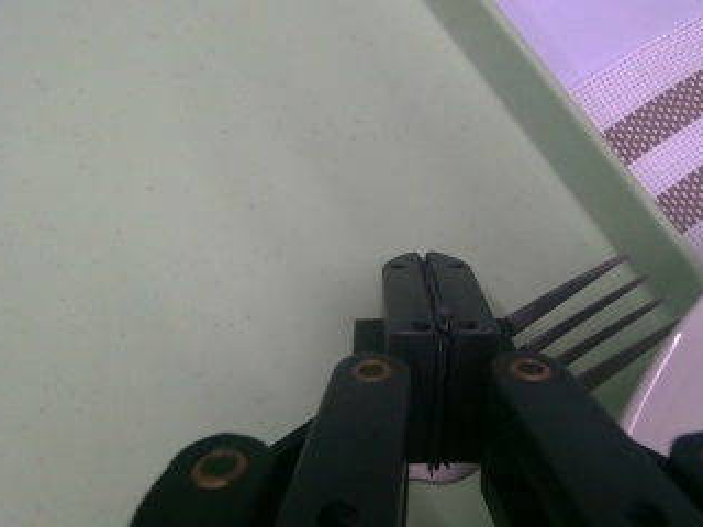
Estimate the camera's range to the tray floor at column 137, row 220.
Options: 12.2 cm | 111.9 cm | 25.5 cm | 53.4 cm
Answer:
12.2 cm
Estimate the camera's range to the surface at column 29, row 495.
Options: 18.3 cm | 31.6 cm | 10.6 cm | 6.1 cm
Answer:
10.6 cm
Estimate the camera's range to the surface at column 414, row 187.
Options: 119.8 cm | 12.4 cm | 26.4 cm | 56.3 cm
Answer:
12.4 cm
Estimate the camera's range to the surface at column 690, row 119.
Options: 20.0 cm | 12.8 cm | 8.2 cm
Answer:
12.8 cm
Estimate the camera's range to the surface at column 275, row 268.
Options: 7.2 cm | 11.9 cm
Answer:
11.9 cm
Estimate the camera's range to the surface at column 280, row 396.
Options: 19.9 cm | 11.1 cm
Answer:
11.1 cm
